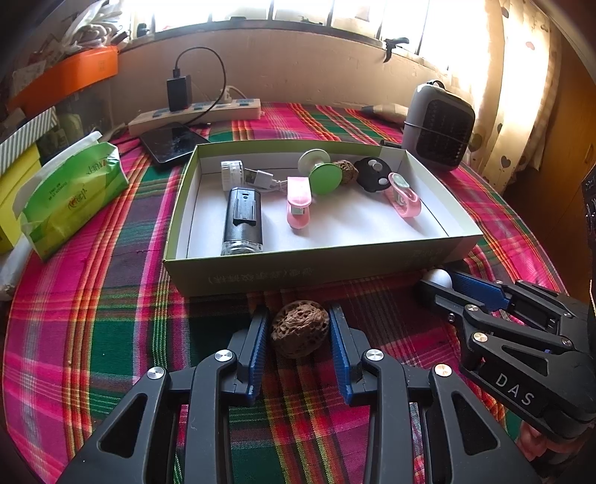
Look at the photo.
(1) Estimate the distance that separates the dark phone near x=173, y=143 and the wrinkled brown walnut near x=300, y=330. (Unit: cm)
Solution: ~28.6cm
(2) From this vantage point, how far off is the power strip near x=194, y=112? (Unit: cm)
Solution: ~30.9cm
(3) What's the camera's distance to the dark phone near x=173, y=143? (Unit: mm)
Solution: ~248mm
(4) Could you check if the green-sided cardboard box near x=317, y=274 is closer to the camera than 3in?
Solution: no
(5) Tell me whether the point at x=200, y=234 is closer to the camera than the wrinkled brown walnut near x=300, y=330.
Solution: no
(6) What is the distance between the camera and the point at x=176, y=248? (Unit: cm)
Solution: ~12.2cm
